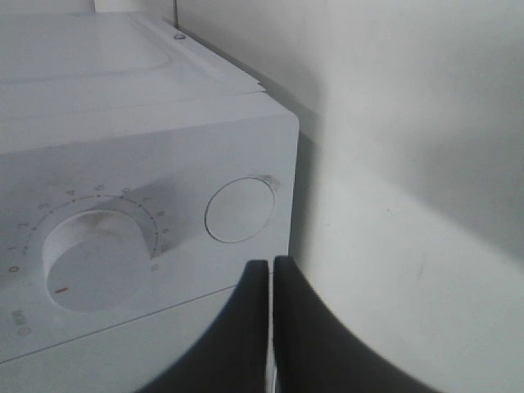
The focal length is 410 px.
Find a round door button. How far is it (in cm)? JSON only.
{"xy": [238, 210], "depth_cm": 18.9}
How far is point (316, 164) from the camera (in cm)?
20.7
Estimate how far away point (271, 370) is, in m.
0.065
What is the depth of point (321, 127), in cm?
19.8
